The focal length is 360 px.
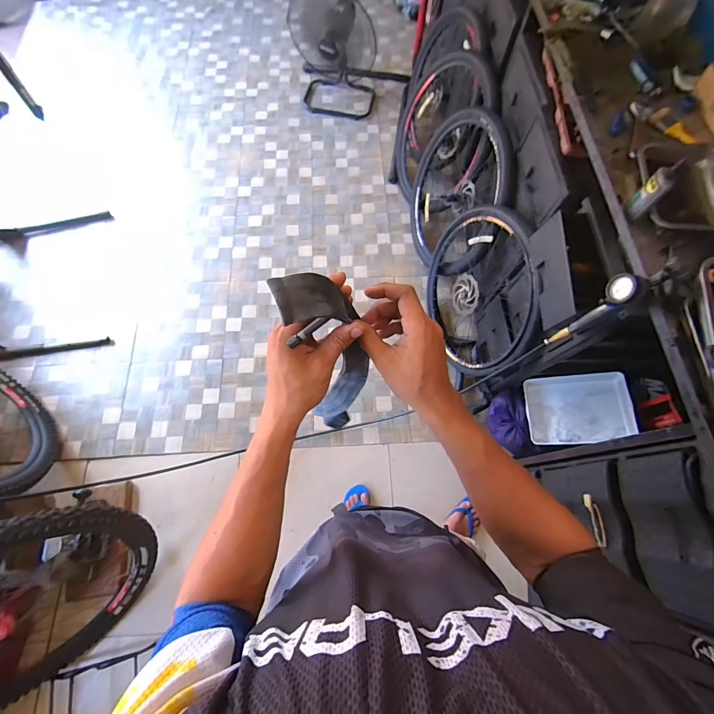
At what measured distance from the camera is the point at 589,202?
0.947m

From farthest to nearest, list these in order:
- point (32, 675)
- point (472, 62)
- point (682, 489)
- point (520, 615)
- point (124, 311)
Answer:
point (124, 311) → point (472, 62) → point (32, 675) → point (682, 489) → point (520, 615)

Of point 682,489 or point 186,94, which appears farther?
point 186,94

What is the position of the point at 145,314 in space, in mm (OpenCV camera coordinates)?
(-972, -195, 1646)

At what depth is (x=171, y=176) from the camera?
193.6 centimetres

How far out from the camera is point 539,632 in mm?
229

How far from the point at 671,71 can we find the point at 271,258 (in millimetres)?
1533

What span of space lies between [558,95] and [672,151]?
0.352 meters

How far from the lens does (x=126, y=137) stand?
6.393 feet

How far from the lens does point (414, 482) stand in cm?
142.1

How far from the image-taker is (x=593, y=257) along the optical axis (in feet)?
3.139

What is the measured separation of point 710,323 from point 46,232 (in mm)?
2552

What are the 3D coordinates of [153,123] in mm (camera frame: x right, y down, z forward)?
(-1159, -1332, 2040)

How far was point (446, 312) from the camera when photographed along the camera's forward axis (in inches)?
65.08

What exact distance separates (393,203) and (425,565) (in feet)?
6.127

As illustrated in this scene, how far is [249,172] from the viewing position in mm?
1971

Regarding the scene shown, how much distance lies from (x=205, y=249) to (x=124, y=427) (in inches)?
35.59

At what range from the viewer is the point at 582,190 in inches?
38.28

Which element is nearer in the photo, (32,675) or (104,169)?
(32,675)

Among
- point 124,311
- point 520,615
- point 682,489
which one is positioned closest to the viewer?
point 520,615

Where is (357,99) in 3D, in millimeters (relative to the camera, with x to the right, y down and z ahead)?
(1, -1580, 2193)

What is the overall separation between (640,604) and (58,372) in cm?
197.1

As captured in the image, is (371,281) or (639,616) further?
(371,281)
